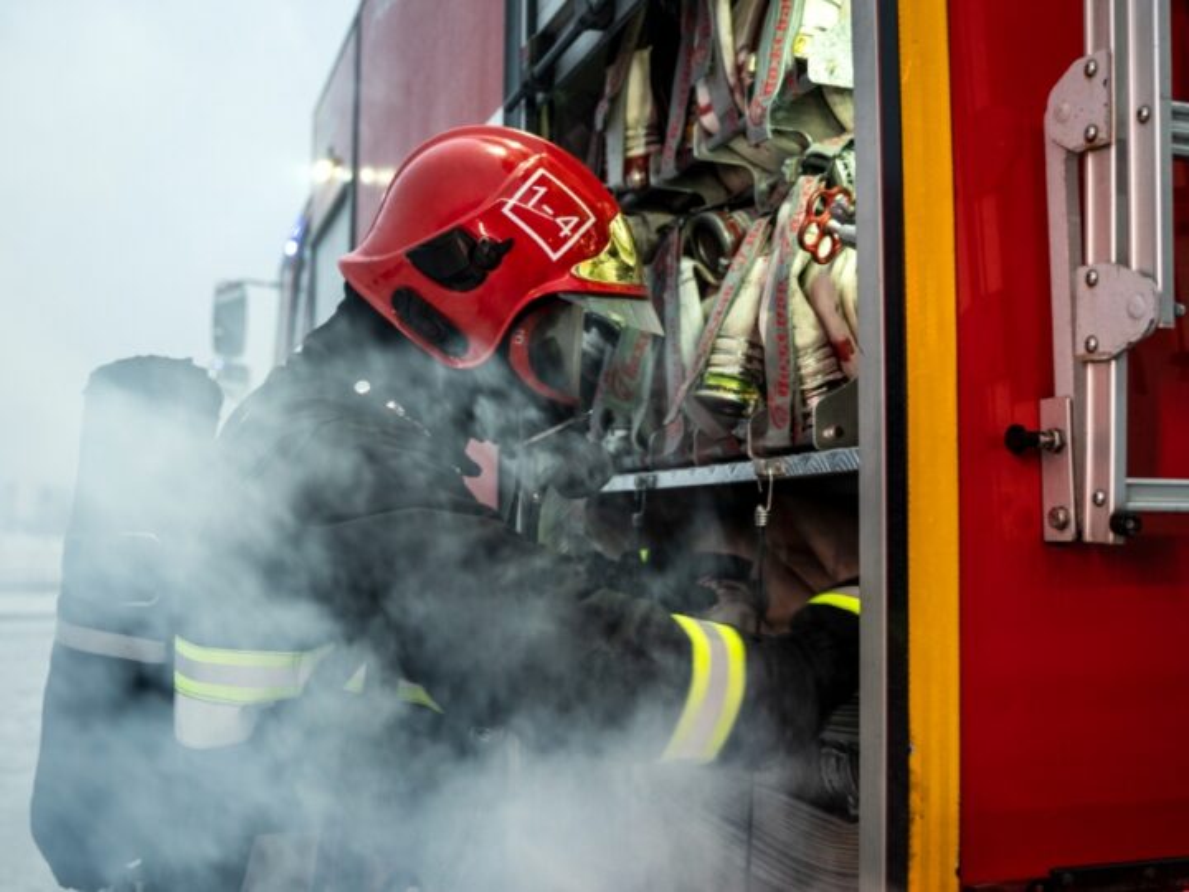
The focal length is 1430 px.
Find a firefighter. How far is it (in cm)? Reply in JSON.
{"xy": [433, 562], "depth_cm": 124.7}
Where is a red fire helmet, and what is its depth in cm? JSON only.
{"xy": [494, 241], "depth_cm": 149.7}
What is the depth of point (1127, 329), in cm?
109.9
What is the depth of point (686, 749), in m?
1.264
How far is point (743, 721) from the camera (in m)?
1.252
